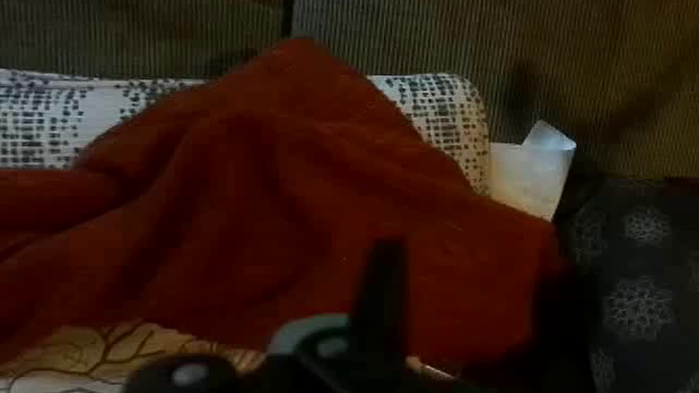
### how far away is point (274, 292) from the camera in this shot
0.698 meters

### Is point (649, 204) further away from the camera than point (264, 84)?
yes

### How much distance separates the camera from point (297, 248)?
0.694 meters

